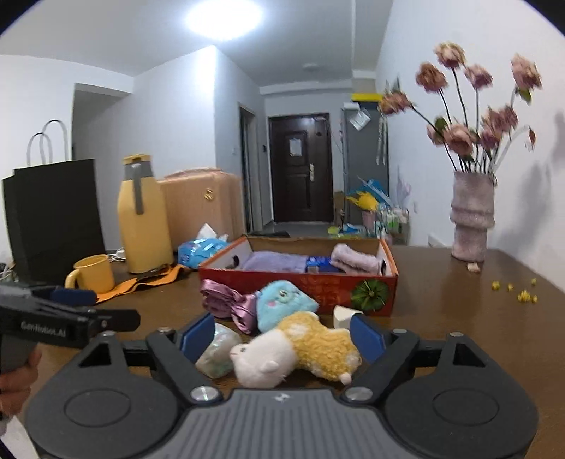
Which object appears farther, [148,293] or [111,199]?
[111,199]

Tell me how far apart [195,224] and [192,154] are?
2.459 m

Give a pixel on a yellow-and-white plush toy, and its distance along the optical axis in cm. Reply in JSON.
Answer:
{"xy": [299, 349], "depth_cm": 26.0}

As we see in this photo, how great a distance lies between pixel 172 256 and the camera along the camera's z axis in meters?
0.682

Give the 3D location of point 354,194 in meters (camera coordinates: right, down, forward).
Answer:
(0.818, -0.701, 2.906)

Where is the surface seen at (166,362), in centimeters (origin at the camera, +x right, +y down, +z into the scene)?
(-3.4, 3.1, 6.6)

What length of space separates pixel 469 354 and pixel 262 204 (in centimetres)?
444.6

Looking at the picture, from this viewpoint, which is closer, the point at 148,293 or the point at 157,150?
the point at 148,293

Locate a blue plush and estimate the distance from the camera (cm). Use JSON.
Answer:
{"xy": [283, 303], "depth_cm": 34.3}

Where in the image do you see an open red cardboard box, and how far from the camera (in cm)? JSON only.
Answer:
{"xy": [299, 282], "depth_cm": 39.0}

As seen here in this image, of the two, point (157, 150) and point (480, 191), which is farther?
point (157, 150)

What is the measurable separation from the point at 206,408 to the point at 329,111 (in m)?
4.986

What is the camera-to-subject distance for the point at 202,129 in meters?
2.665

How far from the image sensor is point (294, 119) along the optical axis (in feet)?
14.380

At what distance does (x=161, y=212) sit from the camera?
0.627m

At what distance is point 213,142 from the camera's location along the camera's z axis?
2693 millimetres

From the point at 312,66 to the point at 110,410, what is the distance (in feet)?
14.138

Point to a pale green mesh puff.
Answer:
(217,353)

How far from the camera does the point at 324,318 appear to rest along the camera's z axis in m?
0.389

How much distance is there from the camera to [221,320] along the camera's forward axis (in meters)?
0.397

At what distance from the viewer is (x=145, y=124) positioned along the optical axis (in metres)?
2.769

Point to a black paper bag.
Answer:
[53, 211]
